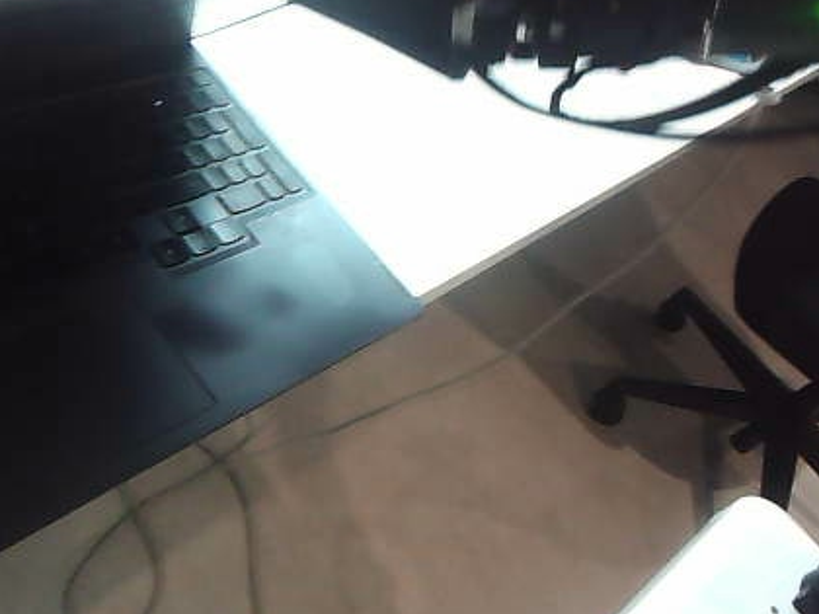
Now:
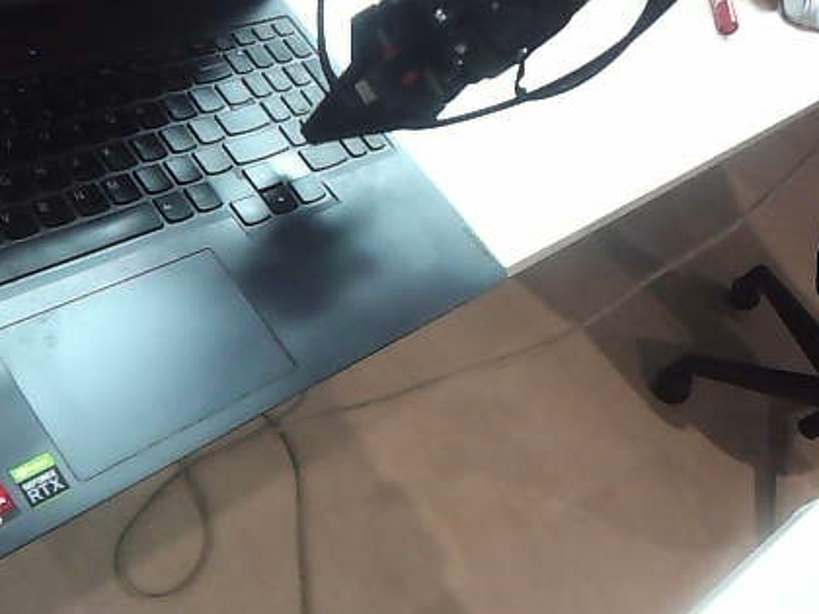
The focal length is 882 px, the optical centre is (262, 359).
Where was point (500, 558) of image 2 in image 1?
[449, 584]
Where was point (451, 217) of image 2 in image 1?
[365, 250]
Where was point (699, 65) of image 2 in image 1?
[601, 99]
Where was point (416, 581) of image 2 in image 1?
[368, 612]
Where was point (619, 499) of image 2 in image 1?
[562, 521]
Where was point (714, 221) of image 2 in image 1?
[640, 247]
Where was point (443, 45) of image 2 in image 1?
moved
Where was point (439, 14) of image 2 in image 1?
moved
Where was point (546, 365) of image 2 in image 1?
[487, 392]
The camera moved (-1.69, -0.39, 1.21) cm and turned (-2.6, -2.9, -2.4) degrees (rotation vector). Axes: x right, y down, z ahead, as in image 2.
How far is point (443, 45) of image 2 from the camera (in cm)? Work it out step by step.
In image 1: it moved, so can't triangulate
Depth ~ 38.8 cm
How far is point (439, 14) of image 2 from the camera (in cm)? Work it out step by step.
In image 1: it moved, so can't triangulate
Depth ~ 38.2 cm
